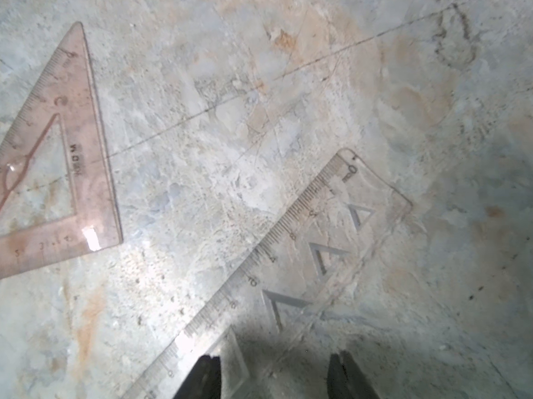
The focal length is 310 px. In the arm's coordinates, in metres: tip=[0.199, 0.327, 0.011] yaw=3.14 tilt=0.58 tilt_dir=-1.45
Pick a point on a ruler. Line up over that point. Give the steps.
Ruler: at (332, 229)
Spot straight below the gripper: (273, 355)
Error right in the image ≈ 0.021 m
Error up in the image ≈ 0.041 m
Image right, in the arm's axes = (cos(yaw), sin(yaw)) = (cos(3.14), sin(3.14)) = (-1.000, 0.002)
Image up, in the arm's axes = (-sin(yaw), cos(yaw)) = (-0.002, -1.000)
Move = error right × image right + error up × image up = 0.021 × (-1.000, 0.002) + 0.041 × (-0.002, -1.000) = (-0.021, -0.041) m
New position = tip + move = (0.199, 0.327) + (-0.021, -0.041) = (0.178, 0.286) m
Distance to move = √((-0.021)² + (-0.041)²) = 0.046 m
Already lined up (within 0.02 m)? 0.046 ≥ 0.02, so no
